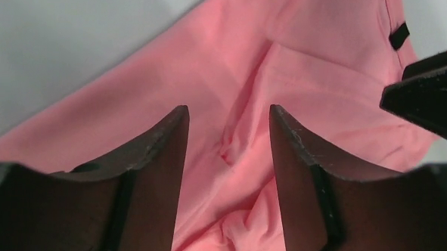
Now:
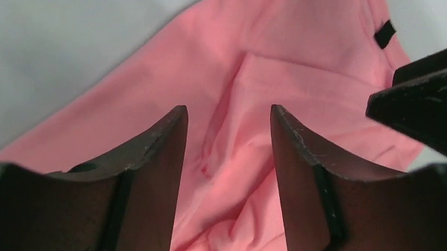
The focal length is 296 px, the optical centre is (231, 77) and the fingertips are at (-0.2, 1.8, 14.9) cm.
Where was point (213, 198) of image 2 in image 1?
[229, 187]
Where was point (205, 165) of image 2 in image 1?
[225, 152]
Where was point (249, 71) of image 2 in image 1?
[272, 60]
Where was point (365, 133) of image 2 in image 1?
[377, 132]
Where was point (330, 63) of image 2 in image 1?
[348, 60]
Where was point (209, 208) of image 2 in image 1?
[225, 196]
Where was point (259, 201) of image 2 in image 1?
[274, 192]
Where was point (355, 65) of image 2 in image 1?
[370, 64]
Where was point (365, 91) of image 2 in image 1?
[379, 90]
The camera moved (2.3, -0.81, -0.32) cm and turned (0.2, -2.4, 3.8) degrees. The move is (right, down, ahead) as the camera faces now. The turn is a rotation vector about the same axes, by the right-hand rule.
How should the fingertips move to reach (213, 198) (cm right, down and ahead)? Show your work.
Same point in image 1: (229, 187)
Lens distortion: small
Without the rotation = (229, 187) rotated by (-0.2, 2.4, -3.8) degrees = (249, 188)
Disparity in x = 249 - 213 = 36 px
Pixels from centre = 249 - 231 = 18 px
Depth = (focal length · move right - pixels from centre · move ahead) / disparity = (296 · 2.3 - 18 · (-0.32)) / 36 = (680.8 - (-5.76)) / 36 = 686.56 / 36 = 19.1 cm
Right of the camera = (x - centre x) · depth / focal length = (213 - 231) · 19.1 / 296 = -1.2 cm
Down from the camera = (y - centre y) · depth / focal length = (198 - 77) · 19.1 / 296 = 7.8 cm
Offset = (right, down, depth) - fingertips = (-1.2, 7.8, 19.1) - (-0.2, 1.8, 14.9) = (-1.0, 6.0, 4.2) cm
Between the fingers? no
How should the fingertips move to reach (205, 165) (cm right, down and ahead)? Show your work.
Same point in image 1: (225, 152)
Lens distortion: small
Without the rotation = (225, 152) rotated by (-0.2, 2.4, -3.8) degrees = (242, 153)
Disparity in x = 242 - 205 = 37 px
Pixels from centre = 242 - 231 = 11 px
Depth = (focal length · move right - pixels from centre · move ahead) / disparity = (296 · 2.3 - 11 · (-0.32)) / 37 = (680.8 - (-3.52)) / 37 = 684.32 / 37 = 18.5 cm
Right of the camera = (x - centre x) · depth / focal length = (205 - 231) · 18.5 / 296 = -1.6 cm
Down from the camera = (y - centre y) · depth / focal length = (165 - 77) · 18.5 / 296 = 5.5 cm
Offset = (right, down, depth) - fingertips = (-1.6, 5.5, 18.5) - (-0.2, 1.8, 14.9) = (-1.4, 3.7, 3.6) cm
Between the fingers? no
